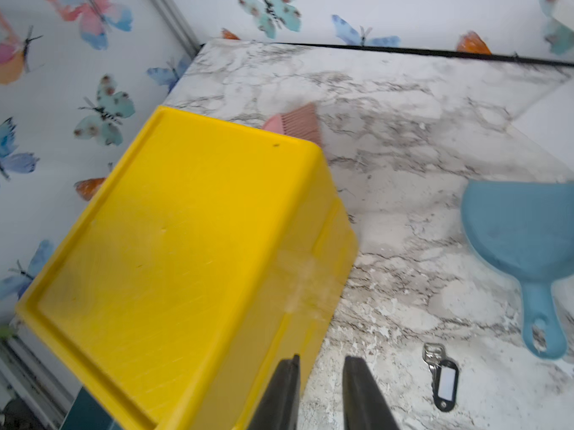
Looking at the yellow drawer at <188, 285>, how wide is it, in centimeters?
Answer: 26.8 cm
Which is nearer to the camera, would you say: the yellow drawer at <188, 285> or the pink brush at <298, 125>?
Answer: the yellow drawer
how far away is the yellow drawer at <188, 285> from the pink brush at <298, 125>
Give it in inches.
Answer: 15.0 in
